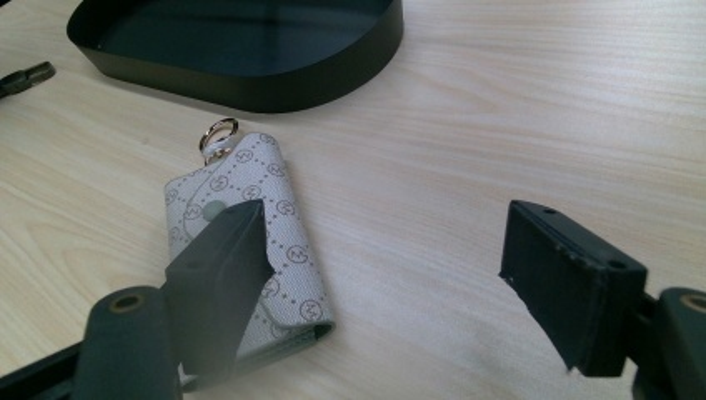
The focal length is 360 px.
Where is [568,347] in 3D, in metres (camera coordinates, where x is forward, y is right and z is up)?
(0.073, 0.044, -0.030)

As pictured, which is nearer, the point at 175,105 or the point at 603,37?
the point at 603,37

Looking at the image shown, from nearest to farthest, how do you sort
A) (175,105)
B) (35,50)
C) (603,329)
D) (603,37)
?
(603,329) < (603,37) < (175,105) < (35,50)

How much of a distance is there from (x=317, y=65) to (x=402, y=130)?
61 mm

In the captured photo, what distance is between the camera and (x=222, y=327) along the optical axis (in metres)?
0.07

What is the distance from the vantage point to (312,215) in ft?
0.59

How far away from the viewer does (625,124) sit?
6.80 inches

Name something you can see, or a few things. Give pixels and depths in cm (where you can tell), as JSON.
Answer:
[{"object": "grey patterned key pouch", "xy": [288, 234], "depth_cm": 15.0}, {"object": "small ring", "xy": [218, 127]}]

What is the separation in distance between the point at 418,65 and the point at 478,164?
85 millimetres

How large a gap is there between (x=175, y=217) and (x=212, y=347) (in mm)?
114

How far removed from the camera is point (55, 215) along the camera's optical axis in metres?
0.22

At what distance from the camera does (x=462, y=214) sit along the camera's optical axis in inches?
6.47

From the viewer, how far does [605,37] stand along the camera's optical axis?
0.21 meters

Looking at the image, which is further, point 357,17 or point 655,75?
point 357,17

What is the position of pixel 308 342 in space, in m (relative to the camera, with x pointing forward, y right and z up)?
(0.143, -0.017, -0.056)

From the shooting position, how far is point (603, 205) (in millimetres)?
153

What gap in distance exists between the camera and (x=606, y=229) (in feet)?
0.48

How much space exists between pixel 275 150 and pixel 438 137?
8.6 centimetres
